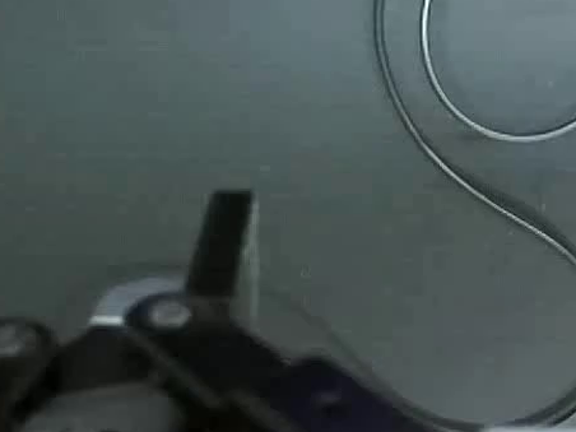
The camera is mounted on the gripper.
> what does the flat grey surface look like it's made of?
It looks like smooth metal, though it could be a painted or plastic sheet.
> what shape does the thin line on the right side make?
It runs in a smooth, winding S-like curve.
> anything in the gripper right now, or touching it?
Can't tell for sure from this view.
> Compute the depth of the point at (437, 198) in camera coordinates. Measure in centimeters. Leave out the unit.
61
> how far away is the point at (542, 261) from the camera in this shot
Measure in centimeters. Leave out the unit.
61
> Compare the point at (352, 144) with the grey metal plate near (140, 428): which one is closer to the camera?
grey metal plate near (140, 428)
